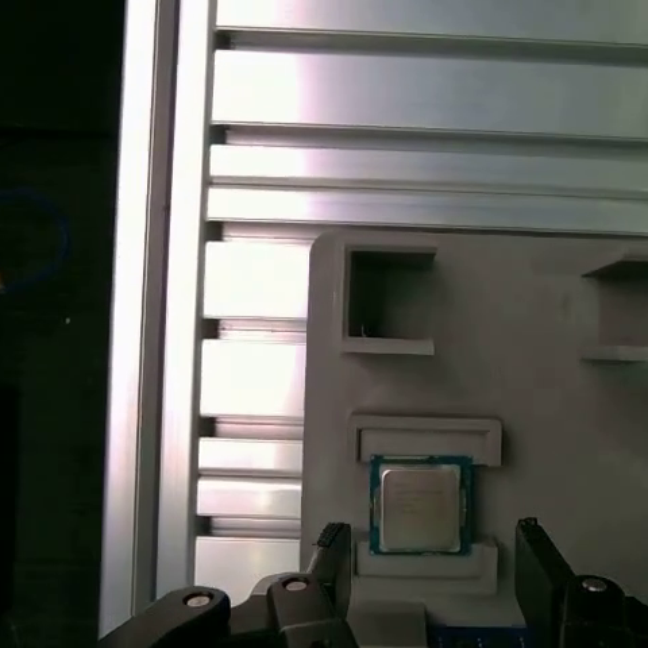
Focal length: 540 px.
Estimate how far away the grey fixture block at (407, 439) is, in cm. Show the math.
True size ≈ 5.7 cm
Edges: (349, 437), (502, 443)
Apparent size = sqrt((502 - 349)^2 + (443 - 437)^2) = 153 px
Distance = focal length * true size / apparent size = 540 * 5.7 / 153 = 20.1 cm
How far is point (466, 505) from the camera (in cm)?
19.9
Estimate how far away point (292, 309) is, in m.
0.218
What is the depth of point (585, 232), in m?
0.221
